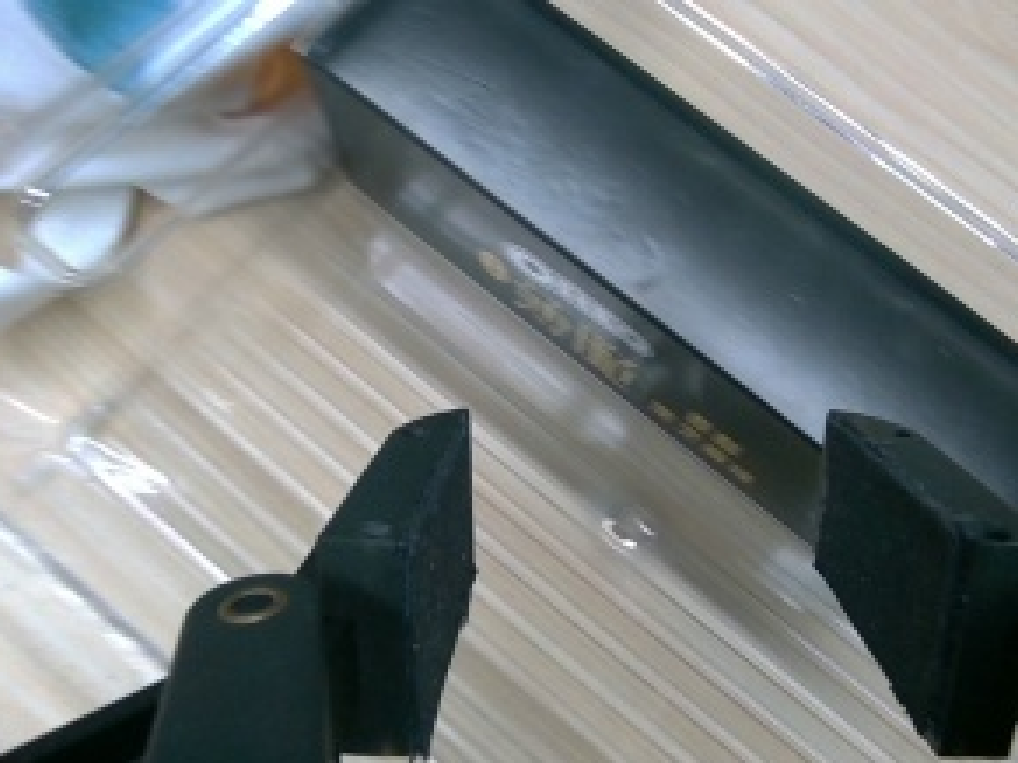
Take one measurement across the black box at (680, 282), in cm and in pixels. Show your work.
True size ≈ 6.7 cm
Endpoints: (605, 383), (769, 165)
Size in pixels = sqrt((769 - 605)^2 + (383 - 165)^2) = 273 px
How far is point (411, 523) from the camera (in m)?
0.07
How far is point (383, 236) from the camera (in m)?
0.22
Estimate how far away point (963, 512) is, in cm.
7.5
